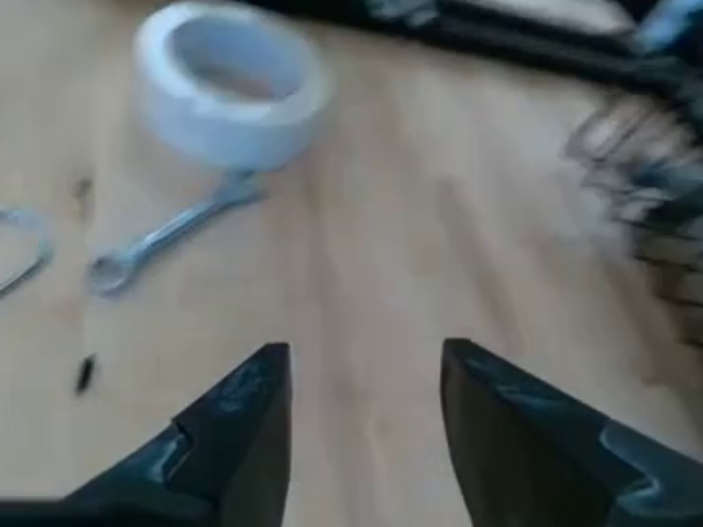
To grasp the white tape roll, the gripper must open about 11.5 centimetres.
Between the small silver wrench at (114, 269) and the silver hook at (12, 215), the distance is 5.6 centimetres.
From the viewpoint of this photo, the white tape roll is 35.2 centimetres away.
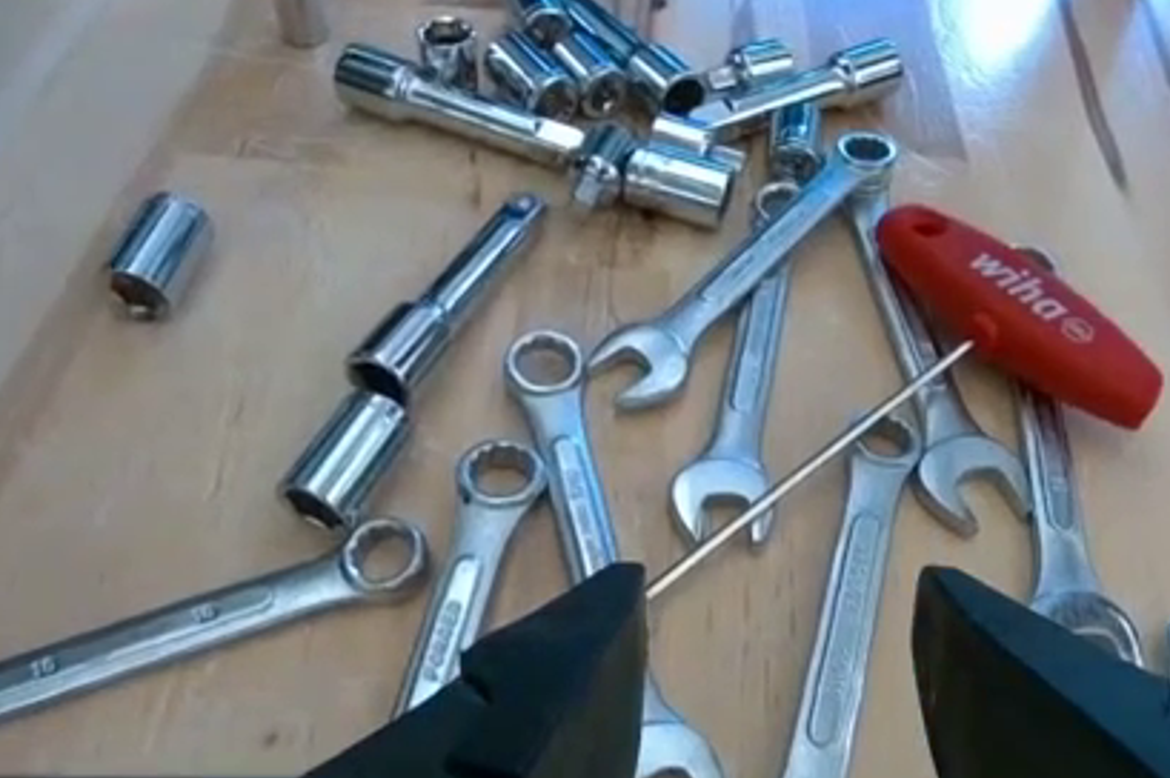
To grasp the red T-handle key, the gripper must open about 2.5 centimetres.
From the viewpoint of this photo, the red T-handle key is 20.9 centimetres away.
